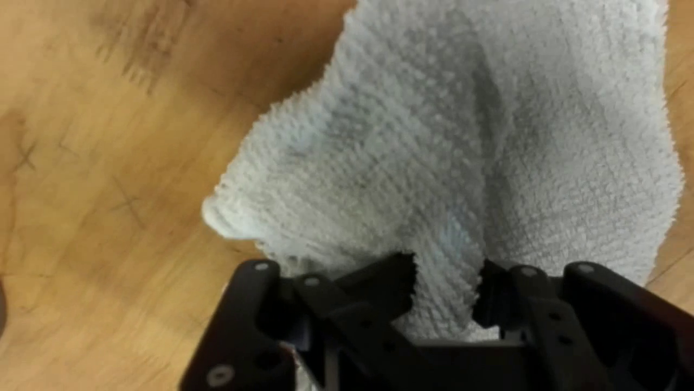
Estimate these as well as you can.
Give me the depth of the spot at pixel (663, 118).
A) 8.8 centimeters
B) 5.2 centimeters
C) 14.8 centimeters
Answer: C
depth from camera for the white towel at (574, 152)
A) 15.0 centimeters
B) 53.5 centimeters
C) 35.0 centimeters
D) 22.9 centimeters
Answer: A
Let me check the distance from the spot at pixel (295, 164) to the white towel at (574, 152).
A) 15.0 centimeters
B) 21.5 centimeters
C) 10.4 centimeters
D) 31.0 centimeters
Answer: C
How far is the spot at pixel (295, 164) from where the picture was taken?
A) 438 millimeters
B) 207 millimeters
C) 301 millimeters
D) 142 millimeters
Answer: D
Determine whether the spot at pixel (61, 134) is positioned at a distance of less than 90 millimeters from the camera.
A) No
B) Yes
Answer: A
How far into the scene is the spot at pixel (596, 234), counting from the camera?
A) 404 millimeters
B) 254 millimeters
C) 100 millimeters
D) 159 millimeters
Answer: D
